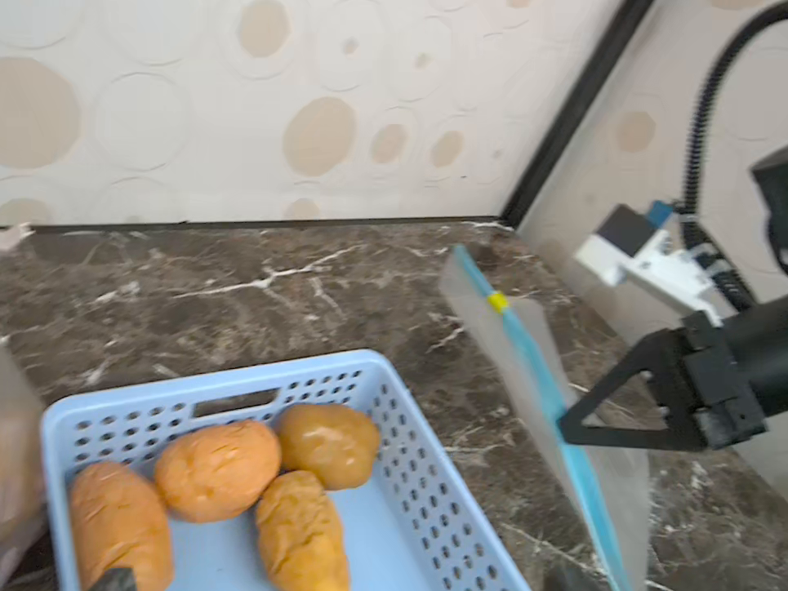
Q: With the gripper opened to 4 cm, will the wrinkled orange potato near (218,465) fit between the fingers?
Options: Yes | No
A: No
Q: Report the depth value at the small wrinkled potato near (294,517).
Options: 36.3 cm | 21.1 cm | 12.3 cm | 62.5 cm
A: 36.3 cm
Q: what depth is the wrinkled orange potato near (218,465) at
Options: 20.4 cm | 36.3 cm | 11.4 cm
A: 36.3 cm
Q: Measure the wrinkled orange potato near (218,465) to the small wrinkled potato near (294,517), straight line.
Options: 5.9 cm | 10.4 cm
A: 5.9 cm
